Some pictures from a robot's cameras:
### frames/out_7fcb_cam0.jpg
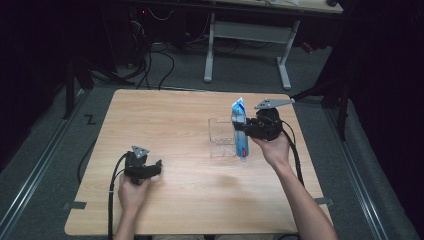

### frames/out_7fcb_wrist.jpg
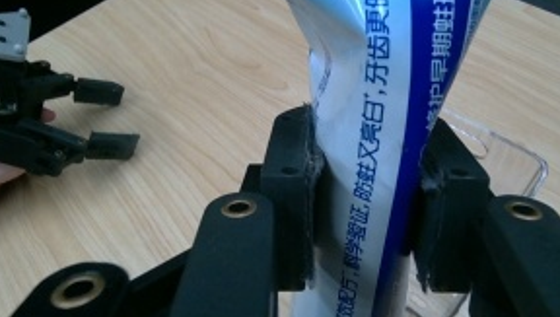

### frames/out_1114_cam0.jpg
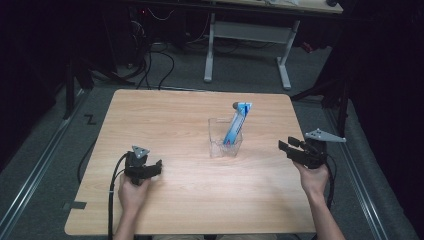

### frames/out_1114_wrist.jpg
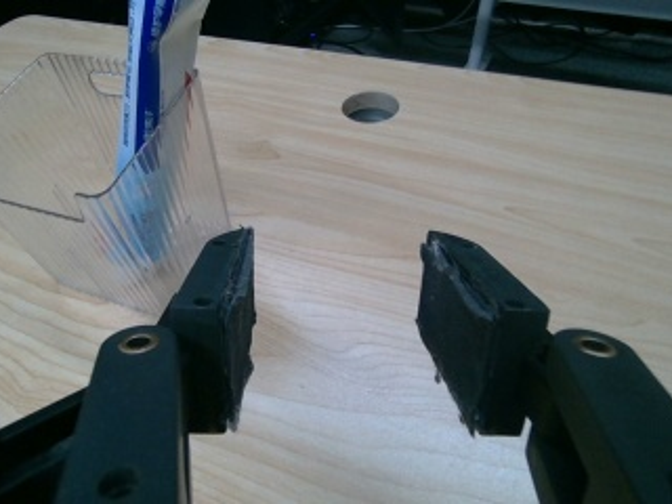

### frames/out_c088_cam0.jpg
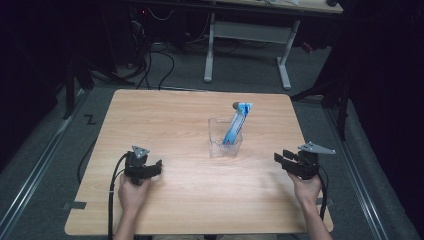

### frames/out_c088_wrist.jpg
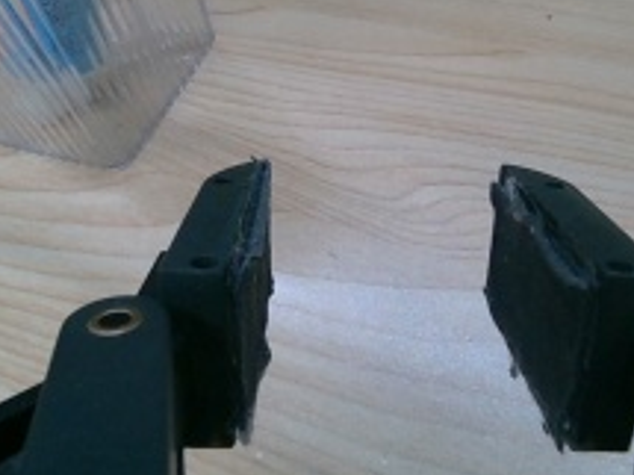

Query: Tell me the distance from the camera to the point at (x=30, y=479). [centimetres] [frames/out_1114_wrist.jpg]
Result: 5.6 cm.
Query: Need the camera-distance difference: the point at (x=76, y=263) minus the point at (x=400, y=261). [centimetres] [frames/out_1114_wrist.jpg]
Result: Something like -3.9 cm.
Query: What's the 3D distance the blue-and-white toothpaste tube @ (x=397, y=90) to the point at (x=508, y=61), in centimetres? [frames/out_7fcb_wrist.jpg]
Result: I get 35.4 cm.
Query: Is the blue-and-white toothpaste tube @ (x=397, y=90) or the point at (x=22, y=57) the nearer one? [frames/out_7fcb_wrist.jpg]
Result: Going with the blue-and-white toothpaste tube @ (x=397, y=90).
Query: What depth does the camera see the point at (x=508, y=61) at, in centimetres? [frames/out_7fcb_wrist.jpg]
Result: I'd say 35.8 cm.
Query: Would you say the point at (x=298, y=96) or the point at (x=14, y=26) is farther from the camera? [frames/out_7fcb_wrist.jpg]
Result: That would be the point at (x=298, y=96).
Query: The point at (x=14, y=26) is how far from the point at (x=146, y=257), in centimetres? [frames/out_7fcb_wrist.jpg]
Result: About 18.9 cm apart.
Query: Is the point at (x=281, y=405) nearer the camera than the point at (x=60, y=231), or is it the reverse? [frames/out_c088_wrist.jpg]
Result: Looks like the point at (x=281, y=405).
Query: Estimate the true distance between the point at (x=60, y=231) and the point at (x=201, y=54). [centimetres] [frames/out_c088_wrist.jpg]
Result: Looks like 9.2 cm.
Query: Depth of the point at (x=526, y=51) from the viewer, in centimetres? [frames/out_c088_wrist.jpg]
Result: Somewhere near 23.5 cm.
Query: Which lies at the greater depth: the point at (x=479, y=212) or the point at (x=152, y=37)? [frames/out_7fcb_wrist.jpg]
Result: Farther: the point at (x=152, y=37)
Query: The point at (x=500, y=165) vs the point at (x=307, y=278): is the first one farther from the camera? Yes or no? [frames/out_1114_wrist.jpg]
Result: yes
